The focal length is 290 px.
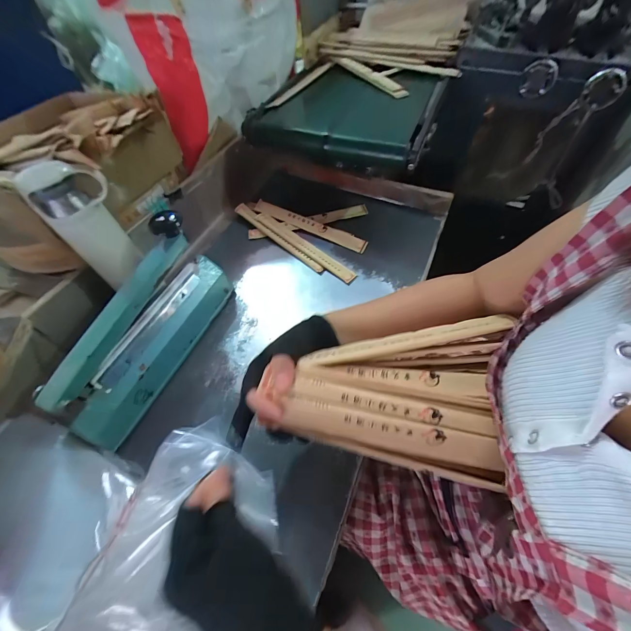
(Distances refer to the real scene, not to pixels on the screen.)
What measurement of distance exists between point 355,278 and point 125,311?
0.376 metres

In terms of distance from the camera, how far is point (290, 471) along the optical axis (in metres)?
0.386

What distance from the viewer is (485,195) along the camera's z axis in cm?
84.8

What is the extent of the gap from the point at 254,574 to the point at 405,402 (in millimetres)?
183

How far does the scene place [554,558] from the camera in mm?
176

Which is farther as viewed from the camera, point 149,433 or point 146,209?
point 146,209

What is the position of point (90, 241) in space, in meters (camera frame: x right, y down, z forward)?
(-0.307, -0.101, 0.399)

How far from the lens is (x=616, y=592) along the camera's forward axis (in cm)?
14.3

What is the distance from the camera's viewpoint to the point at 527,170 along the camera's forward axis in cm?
80.2

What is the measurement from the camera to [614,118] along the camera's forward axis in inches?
24.21

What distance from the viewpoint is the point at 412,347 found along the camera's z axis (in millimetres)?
309

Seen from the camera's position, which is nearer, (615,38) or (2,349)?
(2,349)

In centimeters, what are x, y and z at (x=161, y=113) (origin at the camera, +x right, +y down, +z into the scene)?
(-23.8, -31.2, 45.2)

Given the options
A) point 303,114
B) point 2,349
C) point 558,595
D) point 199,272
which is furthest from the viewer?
point 303,114

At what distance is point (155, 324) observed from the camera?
425 millimetres

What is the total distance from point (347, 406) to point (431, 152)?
70.6 centimetres

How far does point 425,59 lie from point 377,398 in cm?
78.9

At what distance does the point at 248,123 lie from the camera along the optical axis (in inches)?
22.24

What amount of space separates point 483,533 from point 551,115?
906 millimetres

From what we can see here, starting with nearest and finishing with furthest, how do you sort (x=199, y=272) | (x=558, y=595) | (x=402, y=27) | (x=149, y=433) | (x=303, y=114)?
(x=558, y=595) < (x=149, y=433) < (x=199, y=272) < (x=303, y=114) < (x=402, y=27)

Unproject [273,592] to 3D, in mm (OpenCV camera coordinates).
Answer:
(-31, 200, 211)

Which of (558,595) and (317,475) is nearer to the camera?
(558,595)

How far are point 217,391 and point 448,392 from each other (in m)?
0.325
